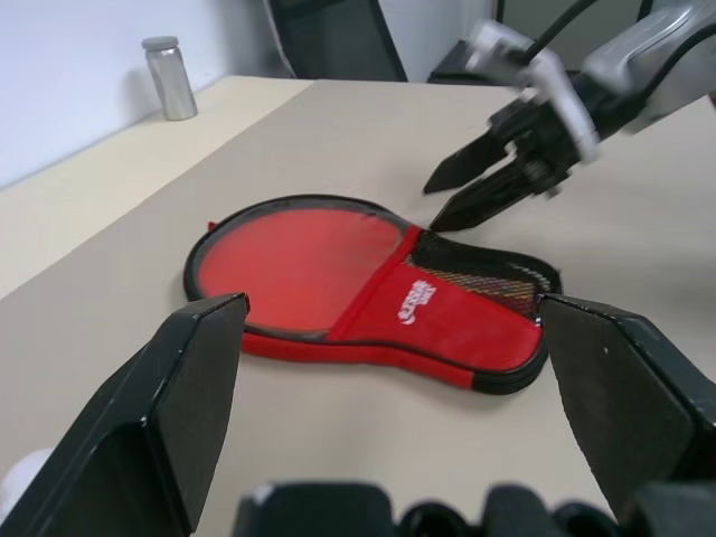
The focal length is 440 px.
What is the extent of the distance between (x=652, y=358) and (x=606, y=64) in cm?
27.8

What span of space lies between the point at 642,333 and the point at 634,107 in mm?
271

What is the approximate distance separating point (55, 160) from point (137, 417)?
699 mm

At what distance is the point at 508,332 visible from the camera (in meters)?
0.269

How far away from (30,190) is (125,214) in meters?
0.187

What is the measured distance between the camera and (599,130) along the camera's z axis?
285mm

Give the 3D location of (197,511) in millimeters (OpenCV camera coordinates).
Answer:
(-26, 38, 70)

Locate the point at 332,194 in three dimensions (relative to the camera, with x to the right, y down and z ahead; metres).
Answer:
(-0.028, -0.084, 0.463)

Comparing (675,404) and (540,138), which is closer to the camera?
(675,404)

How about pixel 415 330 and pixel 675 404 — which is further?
pixel 415 330

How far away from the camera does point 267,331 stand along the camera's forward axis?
0.964ft

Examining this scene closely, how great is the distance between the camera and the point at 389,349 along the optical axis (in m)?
0.272

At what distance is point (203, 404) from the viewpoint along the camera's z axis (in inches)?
2.86

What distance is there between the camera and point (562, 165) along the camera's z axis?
0.945 ft

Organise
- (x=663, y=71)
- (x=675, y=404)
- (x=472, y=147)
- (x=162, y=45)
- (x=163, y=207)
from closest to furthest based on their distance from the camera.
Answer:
1. (x=675, y=404)
2. (x=663, y=71)
3. (x=472, y=147)
4. (x=163, y=207)
5. (x=162, y=45)

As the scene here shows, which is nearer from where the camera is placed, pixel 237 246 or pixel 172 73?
pixel 237 246

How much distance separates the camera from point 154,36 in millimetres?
726

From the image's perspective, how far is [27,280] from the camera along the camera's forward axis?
39.2cm

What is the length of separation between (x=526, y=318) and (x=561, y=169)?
10.2 centimetres

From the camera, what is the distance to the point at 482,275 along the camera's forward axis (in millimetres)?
316

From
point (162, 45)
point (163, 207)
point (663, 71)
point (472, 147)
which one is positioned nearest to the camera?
point (663, 71)

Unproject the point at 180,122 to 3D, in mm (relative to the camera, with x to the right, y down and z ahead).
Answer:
(-282, -241, 691)

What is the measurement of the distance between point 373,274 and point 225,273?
0.119 meters
